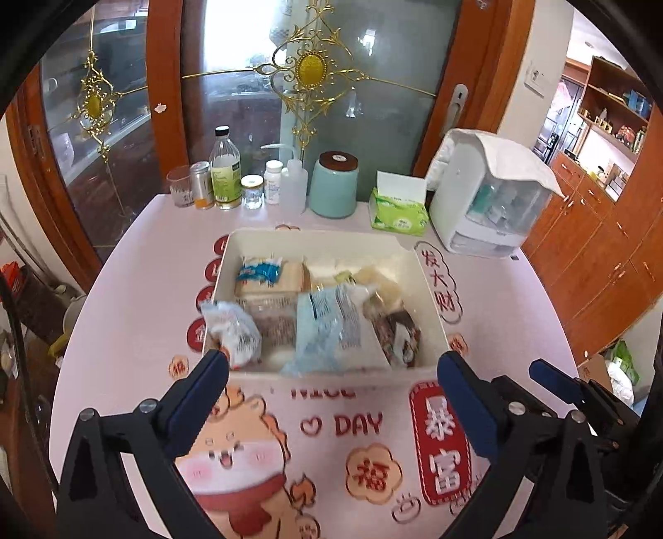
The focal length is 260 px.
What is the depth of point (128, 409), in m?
0.259
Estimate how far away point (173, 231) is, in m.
0.499
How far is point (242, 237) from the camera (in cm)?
40.8
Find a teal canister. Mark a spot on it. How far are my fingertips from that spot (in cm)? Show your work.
Where the fingertips would meet: pixel (329, 347), depth ≈ 13.1 cm
Teal canister: pixel (332, 197), depth ≈ 54.4 cm
Ahead = object depth - fingertip depth = 54.4 - 13.1 = 41.3 cm
Right of the fingertips ≈ 0.6 cm
Down from the fingertips ≈ -22.0 cm
Straight-line distance = √(ahead² + right² + down²) = √(41.3² + 0.6² + (-22.0)²) = 46.8 cm
